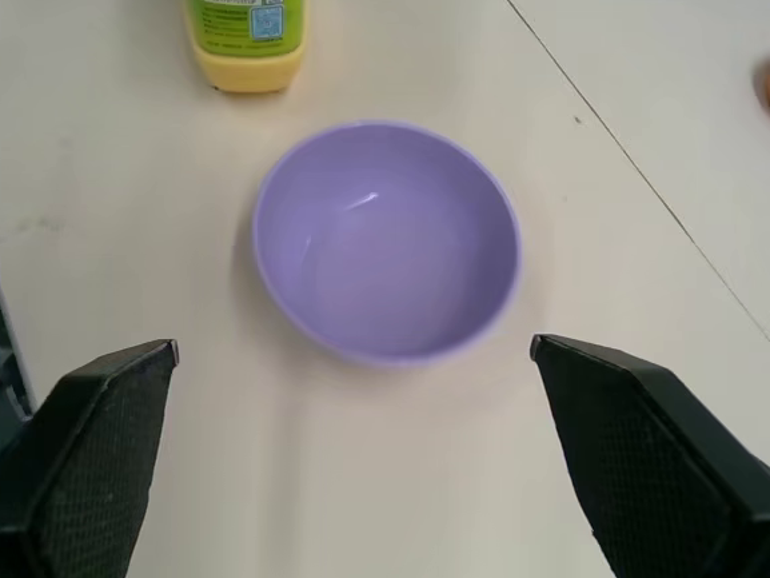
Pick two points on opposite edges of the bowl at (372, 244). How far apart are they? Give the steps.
Actual span ~ 13.2 cm
Opposite edges: (254, 255), (518, 231)
Span in pixels = sqrt((518 - 254)**2 + (255 - 231)**2) = 265 px
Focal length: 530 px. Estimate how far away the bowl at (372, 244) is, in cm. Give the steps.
Depth = focal length * actual span / span in pixels = 530 * 13.2 / 265 = 26.4 cm
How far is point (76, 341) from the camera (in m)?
0.248
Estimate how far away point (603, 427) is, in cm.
7.9
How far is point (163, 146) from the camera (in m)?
0.289
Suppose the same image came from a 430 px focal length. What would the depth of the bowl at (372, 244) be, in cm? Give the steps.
Depth = focal length * actual span / span in pixels = 430 * 13.2 / 265 = 21.4 cm
